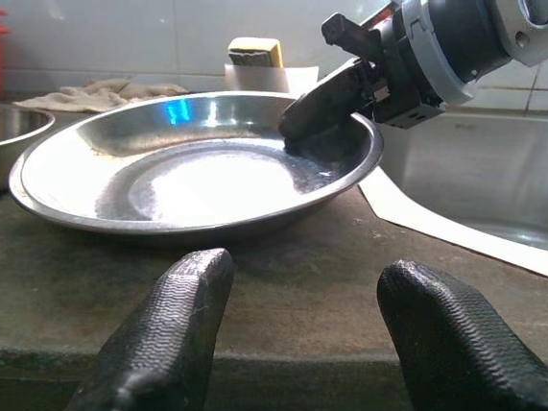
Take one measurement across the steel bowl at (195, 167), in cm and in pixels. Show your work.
True size ≈ 17.1 cm
Edges: (11, 179), (379, 157)
Size in the image = √((379 - 11)² + (179 - 157)²) = 369 px
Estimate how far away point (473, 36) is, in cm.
17.5
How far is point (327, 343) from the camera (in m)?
0.123
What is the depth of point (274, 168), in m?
0.252
